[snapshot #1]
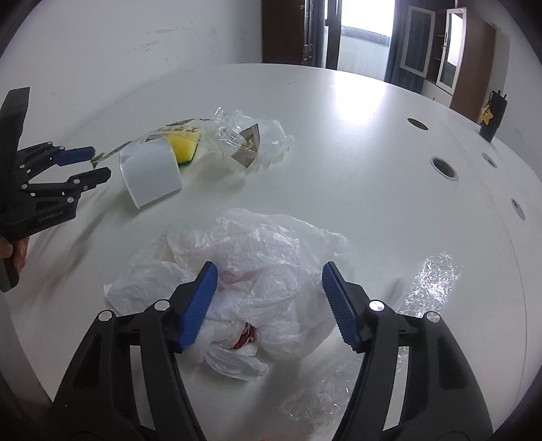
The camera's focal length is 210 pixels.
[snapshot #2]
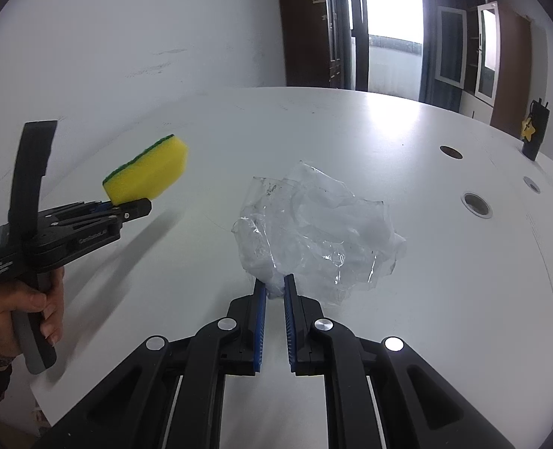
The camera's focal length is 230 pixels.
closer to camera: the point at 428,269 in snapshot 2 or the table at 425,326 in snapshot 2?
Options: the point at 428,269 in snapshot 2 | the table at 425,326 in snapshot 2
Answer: the table at 425,326 in snapshot 2
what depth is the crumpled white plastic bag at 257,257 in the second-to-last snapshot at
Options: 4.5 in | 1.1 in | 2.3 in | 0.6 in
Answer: 4.5 in
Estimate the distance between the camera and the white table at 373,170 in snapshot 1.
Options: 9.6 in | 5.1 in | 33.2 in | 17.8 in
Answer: 9.6 in
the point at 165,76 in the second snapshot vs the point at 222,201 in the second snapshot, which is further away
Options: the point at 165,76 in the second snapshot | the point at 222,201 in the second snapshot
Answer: the point at 165,76 in the second snapshot
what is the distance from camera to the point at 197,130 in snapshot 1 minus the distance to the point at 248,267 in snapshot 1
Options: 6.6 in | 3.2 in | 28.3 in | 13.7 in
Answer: 3.2 in
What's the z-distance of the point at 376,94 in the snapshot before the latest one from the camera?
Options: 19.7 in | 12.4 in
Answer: 19.7 in
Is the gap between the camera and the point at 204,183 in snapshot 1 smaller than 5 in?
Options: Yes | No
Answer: No
